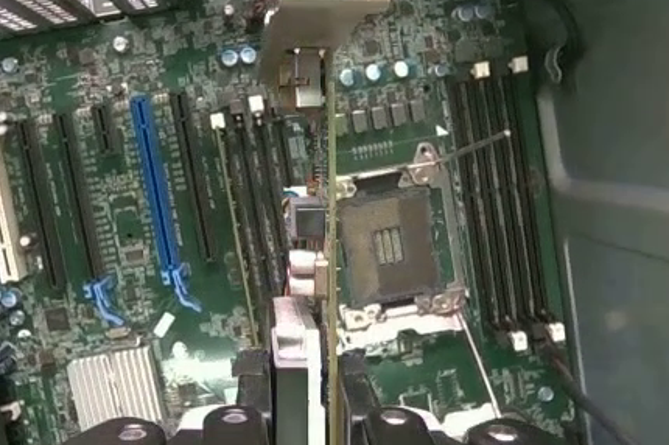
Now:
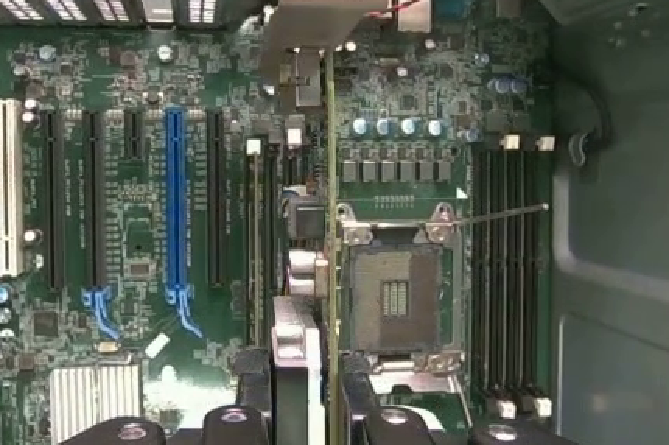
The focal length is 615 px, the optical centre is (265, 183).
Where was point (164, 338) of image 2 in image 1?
[169, 317]
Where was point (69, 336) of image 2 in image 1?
[81, 328]
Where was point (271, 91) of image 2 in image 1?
[230, 62]
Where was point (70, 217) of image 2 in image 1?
[61, 216]
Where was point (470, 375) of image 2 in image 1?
[479, 310]
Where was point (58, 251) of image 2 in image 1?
[54, 250]
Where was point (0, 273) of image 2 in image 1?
[4, 279]
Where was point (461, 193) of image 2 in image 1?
[441, 130]
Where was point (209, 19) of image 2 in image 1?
[152, 3]
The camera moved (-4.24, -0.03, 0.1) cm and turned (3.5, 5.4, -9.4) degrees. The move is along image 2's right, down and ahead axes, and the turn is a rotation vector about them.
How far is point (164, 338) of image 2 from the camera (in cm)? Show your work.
Same point in image 1: (169, 317)
Lens distortion: small
Corrected for the turn = (169, 317) rotated by (-3.5, -5.4, 9.4) degrees = (82, 337)
Parallax in x = 82 - 164 = -82 px
Pixels from centre = 82 - 265 = -183 px
Depth = (focal length · move right - pixels from centre · move ahead) / parallax = (615 · (-4.24) - (-183) · 0.1) / (-82) = (-2607.6 - (-18.3)) / (-82) = -2589.3 / (-82) = 31.6 cm
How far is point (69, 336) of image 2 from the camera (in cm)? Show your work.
Same point in image 1: (81, 328)
Lens distortion: small
Corrected for the turn = (81, 328) rotated by (-3.5, -5.4, 9.4) degrees = (-13, 335)
Parallax in x = -13 - 69 = -82 px
Pixels from centre = -13 - 265 = -278 px
Depth = (focal length · move right - pixels from centre · move ahead) / parallax = (615 · (-4.24) - (-278) · 0.1) / (-82) = (-2607.6 - (-27.8)) / (-82) = -2579.8 / (-82) = 31.5 cm
